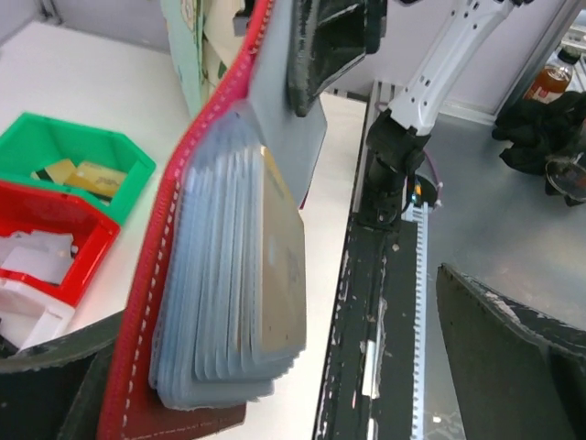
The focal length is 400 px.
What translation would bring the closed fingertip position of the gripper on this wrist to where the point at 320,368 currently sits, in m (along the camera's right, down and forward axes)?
(0.022, 0.168, 0.346)

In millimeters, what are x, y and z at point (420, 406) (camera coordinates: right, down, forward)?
(158, 231, 474)

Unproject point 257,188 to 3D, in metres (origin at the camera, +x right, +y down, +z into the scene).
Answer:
(-0.008, -0.008, 0.099)

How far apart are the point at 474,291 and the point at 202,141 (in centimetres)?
8.2

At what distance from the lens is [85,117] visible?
0.707 meters

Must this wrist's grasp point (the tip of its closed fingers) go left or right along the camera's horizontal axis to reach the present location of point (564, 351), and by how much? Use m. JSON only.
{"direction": "right", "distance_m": 0.034}

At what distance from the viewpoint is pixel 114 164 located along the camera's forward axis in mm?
627

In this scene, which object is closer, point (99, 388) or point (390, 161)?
point (99, 388)

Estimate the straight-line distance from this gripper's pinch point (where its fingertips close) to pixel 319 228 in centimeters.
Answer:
47.3

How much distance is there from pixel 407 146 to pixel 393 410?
35.1cm

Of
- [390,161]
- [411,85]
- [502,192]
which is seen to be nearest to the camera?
[411,85]

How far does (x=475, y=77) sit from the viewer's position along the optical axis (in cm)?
79.8

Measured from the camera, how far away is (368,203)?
2.121 ft

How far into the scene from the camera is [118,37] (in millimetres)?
920

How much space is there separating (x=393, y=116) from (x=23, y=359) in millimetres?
548

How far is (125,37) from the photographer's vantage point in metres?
0.915

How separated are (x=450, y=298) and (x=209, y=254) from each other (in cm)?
7.5

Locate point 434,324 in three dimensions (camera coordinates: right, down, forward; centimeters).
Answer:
(20.0, 14.8, 54.0)

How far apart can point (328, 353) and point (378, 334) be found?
7.4 centimetres

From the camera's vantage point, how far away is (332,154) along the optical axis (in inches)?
28.40

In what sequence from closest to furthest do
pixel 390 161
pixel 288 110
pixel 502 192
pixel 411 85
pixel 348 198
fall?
pixel 288 110, pixel 411 85, pixel 390 161, pixel 348 198, pixel 502 192

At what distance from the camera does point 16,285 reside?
0.446 meters

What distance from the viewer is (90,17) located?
904mm

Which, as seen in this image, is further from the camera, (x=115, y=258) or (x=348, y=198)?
(x=348, y=198)

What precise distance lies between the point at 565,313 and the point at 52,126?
0.811m

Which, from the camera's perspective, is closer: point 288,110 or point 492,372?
point 492,372

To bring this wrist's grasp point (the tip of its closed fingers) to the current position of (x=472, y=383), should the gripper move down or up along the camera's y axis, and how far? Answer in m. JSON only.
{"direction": "down", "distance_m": 0.025}
